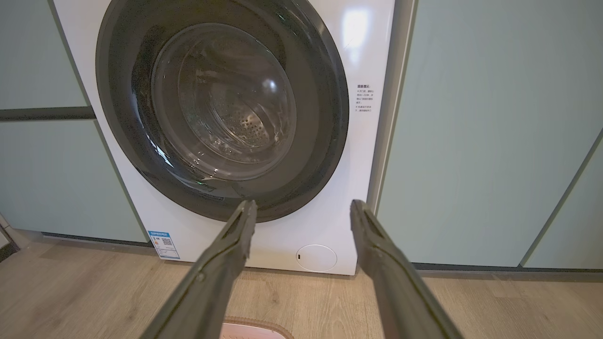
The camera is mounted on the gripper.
Tell me how far into the scene the point at (522,108) sits, measured from the camera.
Answer:
416 mm
Compute the depth of the point at (121,299) in camera coordinates.
Answer:
613 mm
Which one is closer to the lens, the point at (535,169) or the point at (424,267), in this image?
Answer:
The point at (535,169)
Need depth of the point at (341,205) from the camera.
Answer:
527 mm
